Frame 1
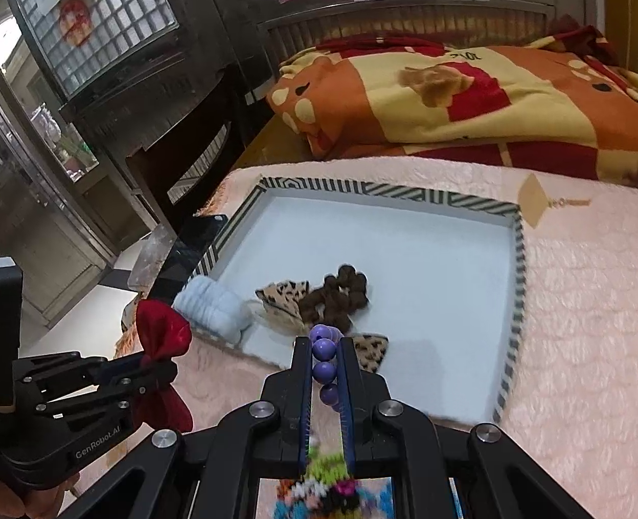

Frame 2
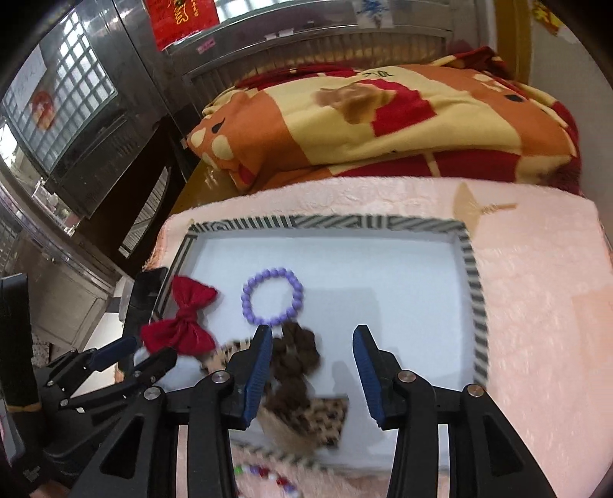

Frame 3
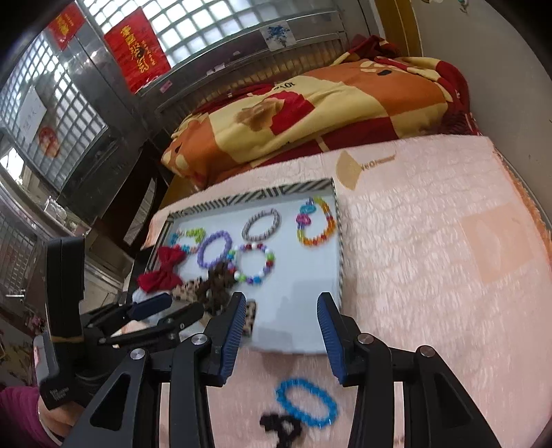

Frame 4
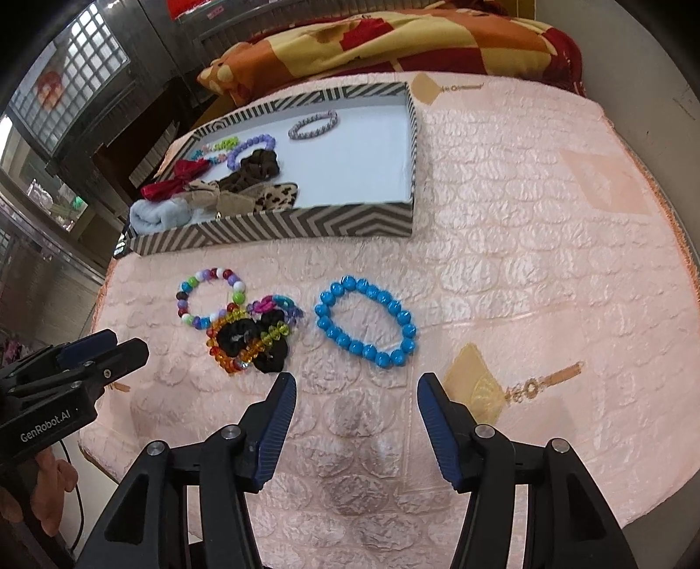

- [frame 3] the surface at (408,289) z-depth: 8 inches
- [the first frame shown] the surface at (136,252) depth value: 73 inches
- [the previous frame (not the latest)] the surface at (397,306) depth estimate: 8 inches
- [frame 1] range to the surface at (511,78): 12 inches
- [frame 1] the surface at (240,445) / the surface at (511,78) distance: 19 inches
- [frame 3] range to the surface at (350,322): 3 inches
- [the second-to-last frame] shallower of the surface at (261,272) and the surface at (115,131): the surface at (261,272)
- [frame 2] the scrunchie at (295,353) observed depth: 7 inches
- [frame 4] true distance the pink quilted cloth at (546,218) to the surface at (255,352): 10 inches
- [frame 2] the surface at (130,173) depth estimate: 13 inches
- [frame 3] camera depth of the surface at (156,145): 24 inches
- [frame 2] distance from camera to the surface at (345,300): 9 inches
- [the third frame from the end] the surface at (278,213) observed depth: 11 inches
